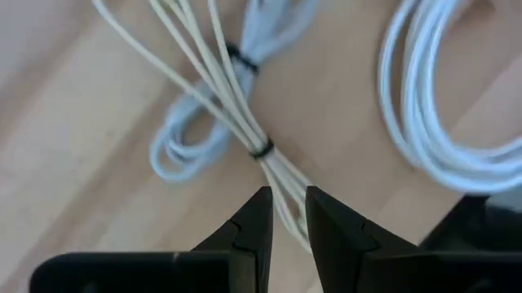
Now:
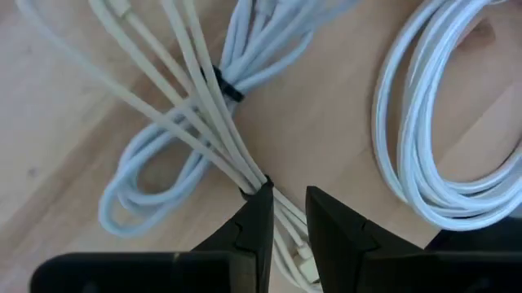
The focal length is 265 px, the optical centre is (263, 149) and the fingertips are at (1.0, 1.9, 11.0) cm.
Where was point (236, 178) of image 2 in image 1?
[246, 143]
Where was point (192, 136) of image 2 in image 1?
[215, 105]
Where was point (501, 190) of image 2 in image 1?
[517, 155]
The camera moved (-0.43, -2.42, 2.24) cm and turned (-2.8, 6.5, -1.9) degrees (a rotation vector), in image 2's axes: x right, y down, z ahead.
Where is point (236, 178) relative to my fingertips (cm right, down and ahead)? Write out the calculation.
Match in image 1: (246, 143)
Lens distortion: small
Corrected for the turn = (246, 143) rotated by (2.8, -6.5, 1.9) degrees = (216, 129)
Disparity in y = 129 − 178 = -49 px
Pixels from centre = 129 − 149 = -20 px
Depth = (focal length × move down − pixels from centre × move ahead) ÷ disparity = (265 × (-2.42) − (-20) × 2.24) ÷ (-49) = (-641.3 − (-44.8)) ÷ (-49) = -596.5 ÷ (-49) = 12.2 cm
Right of the camera = (x − centre x) × depth ÷ focal length = (236 − 263) × 12.2 ÷ 265 = -1.2 cm
Down from the camera = (y − centre y) × depth ÷ focal length = (178 − 149) × 12.2 ÷ 265 = 1.3 cm
From the fingertips = (right, down, depth) − fingertips = (-1.2, 1.3, 12.2) − (1.0, 1.9, 11.0) = (-2.2, -0.6, 1.2) cm
If I closed now, would that point be between the fingertips? maybe
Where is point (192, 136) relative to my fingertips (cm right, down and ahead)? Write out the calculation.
Match in image 1: (215, 105)
Lens distortion: small
Corrected for the turn = (215, 105) rotated by (2.8, -6.5, 1.9) degrees = (184, 88)
Disparity in y = 88 − 136 = -48 px
Pixels from centre = 88 − 149 = -61 px
Depth = (focal length × move down − pixels from centre × move ahead) ÷ disparity = (265 × (-2.42) − (-61) × 2.24) ÷ (-48) = (-641.3 − (-136.64)) ÷ (-48) = -504.66 ÷ (-48) = 10.5 cm
Right of the camera = (x − centre x) × depth ÷ focal length = (192 − 263) × 10.5 ÷ 265 = -2.8 cm
Down from the camera = (y − centre y) × depth ÷ focal length = (136 − 149) × 10.5 ÷ 265 = -0.5 cm
From the fingertips = (right, down, depth) − fingertips = (-2.8, -0.5, 10.5) − (1.0, 1.9, 11.0) = (-3.8, -2.4, -0.5) cm
If I closed now, would that point be between the fingertips? no
